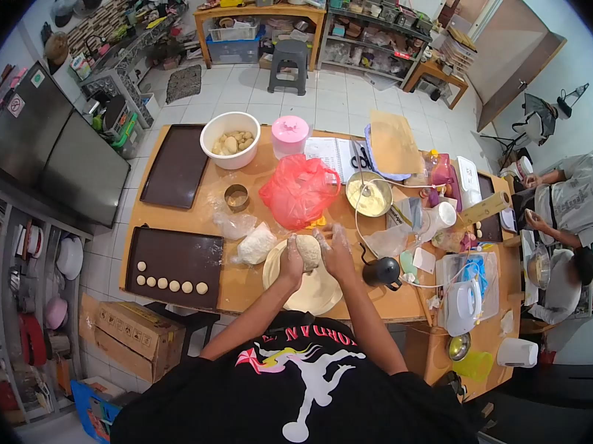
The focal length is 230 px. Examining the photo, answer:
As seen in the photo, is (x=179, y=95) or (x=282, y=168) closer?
(x=282, y=168)

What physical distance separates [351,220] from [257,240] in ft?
1.063

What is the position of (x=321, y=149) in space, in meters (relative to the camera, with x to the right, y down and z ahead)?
(0.095, -0.283, 0.851)

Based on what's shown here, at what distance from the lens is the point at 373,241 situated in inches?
27.93

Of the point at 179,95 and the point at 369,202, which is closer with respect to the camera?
the point at 369,202

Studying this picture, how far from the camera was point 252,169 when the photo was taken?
0.816 metres

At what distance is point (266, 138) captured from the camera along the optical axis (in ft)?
2.761

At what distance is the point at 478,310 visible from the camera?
20.44 inches

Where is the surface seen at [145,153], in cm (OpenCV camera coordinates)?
(-130.2, -60.8, 159.1)

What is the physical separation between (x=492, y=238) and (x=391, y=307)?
69.5cm

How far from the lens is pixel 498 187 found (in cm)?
89.2

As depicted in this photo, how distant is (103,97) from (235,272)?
1867 millimetres

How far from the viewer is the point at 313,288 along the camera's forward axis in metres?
0.689

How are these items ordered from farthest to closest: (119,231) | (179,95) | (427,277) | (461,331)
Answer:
(179,95), (119,231), (427,277), (461,331)

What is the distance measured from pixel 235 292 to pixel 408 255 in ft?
2.007

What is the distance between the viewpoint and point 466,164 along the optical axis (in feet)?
2.659

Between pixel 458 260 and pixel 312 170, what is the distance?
64.0 centimetres

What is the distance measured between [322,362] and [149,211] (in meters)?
0.774

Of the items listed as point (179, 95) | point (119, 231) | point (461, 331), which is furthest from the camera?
point (179, 95)

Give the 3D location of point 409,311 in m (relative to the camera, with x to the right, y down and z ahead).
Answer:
(0.405, 0.316, 0.698)

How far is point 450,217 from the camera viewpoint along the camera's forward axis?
0.662 metres

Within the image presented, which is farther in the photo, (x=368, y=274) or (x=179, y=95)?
(x=179, y=95)

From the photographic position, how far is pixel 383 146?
0.809 meters
